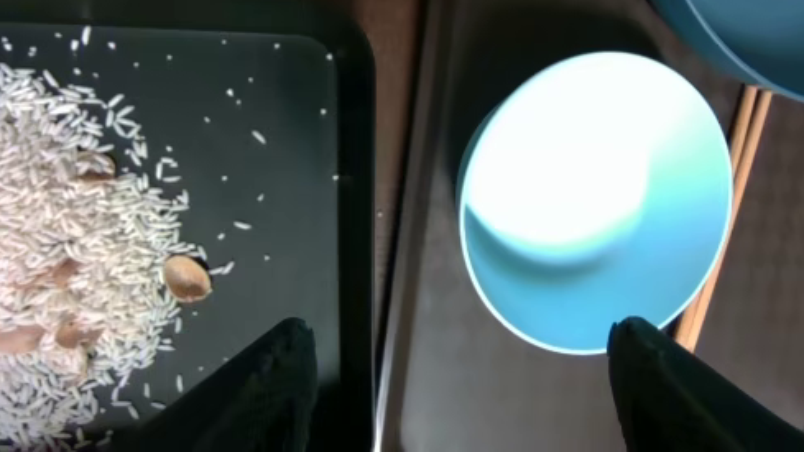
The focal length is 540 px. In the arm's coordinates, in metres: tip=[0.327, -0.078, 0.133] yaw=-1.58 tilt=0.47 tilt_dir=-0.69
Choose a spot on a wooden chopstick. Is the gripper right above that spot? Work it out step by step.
Wooden chopstick: at (753, 109)
Spot straight below the gripper: (369, 222)
Error right in the image ≈ 0.203 m
Error up in the image ≈ 0.043 m
Image right, in the arm's axes = (cos(yaw), sin(yaw)) = (cos(-1.58), sin(-1.58)) = (-0.009, -1.000)
Image up, in the arm's axes = (-sin(yaw), cos(yaw)) = (1.000, -0.009)
Move = error right × image right + error up × image up = 0.203 × (-0.009, -1.000) + 0.043 × (1.000, -0.009) = (0.041, -0.203) m
New position = tip + move = (0.327, -0.078) + (0.041, -0.203) = (0.368, -0.281) m
Distance to move = √(0.041² + (-0.203)²) = 0.207 m
Lined up (within 0.02 m)? 0.207 ≥ 0.02, so no
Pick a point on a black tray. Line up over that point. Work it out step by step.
Black tray: at (161, 22)
Spot straight below the gripper: (369, 222)
Error right in the image ≈ -0.072 m
Error up in the image ≈ 0.073 m
Image right, in the arm's axes = (cos(yaw), sin(yaw)) = (cos(-1.58), sin(-1.58)) = (-0.009, -1.000)
Image up, in the arm's axes = (-sin(yaw), cos(yaw)) = (1.000, -0.009)
Move = error right × image right + error up × image up = -0.072 × (-0.009, -1.000) + 0.073 × (1.000, -0.009) = (0.074, 0.071) m
New position = tip + move = (0.327, -0.078) + (0.074, 0.071) = (0.401, -0.007) m
Distance to move = √(0.074² + 0.071²) = 0.103 m
Already lined up (within 0.02 m)? 0.103 ≥ 0.02, so no
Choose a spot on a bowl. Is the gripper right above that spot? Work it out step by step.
Bowl: at (596, 171)
Spot straight below the gripper: (369, 222)
Error right in the image ≈ 0.110 m
Error up in the image ≈ 0.013 m
Image right, in the arm's axes = (cos(yaw), sin(yaw)) = (cos(-1.58), sin(-1.58)) = (-0.009, -1.000)
Image up, in the arm's axes = (-sin(yaw), cos(yaw)) = (1.000, -0.009)
Move = error right × image right + error up × image up = 0.110 × (-0.009, -1.000) + 0.013 × (1.000, -0.009) = (0.012, -0.110) m
New position = tip + move = (0.327, -0.078) + (0.012, -0.110) = (0.339, -0.188) m
Distance to move = √(0.012² + (-0.110)²) = 0.111 m
Lined up (within 0.02 m)? 0.111 ≥ 0.02, so no
